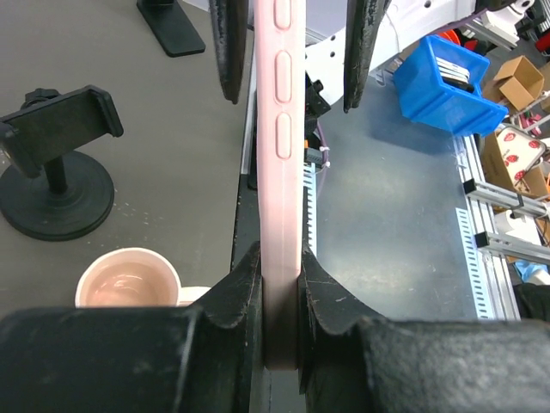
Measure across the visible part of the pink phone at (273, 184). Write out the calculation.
Real span ~ 1.2 cm
Opposite edges: (258, 184), (302, 184)
Span in pixels = 302 - 258 = 44 px
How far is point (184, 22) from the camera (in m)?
0.563
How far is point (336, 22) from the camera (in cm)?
69.9
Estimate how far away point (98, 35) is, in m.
0.490
